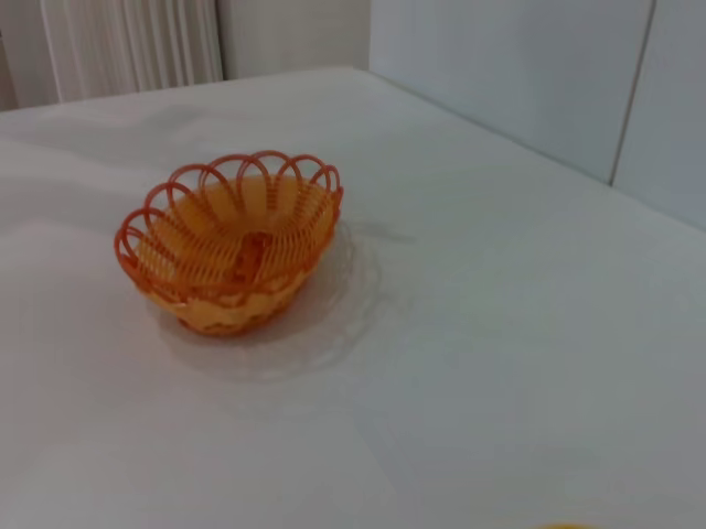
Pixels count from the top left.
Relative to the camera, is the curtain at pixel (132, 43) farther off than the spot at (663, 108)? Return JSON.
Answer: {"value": true}
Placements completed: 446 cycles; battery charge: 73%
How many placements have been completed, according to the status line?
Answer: 446 cycles.
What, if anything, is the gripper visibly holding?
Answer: Nothing visible.
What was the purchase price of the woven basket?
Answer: The purchase price of the basket cannot be determined from the photo.
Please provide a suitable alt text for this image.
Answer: An orange woven basket with a looped rim rests on a smooth white surface beside a pale panelled wall.
